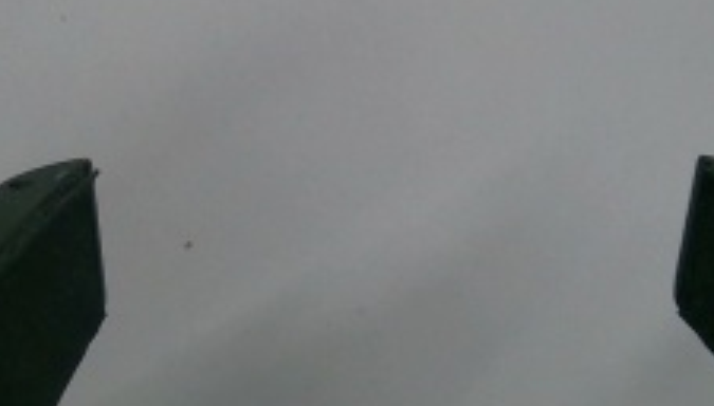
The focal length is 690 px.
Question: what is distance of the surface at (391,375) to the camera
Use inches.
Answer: approximately 5.2in

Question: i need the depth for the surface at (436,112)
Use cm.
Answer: approximately 15.9cm

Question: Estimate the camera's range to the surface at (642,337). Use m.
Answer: approximately 0.135m

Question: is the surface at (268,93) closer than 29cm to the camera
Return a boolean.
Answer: true

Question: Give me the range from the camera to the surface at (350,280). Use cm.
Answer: approximately 14.0cm

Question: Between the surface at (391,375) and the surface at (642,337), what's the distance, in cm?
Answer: approximately 4.8cm

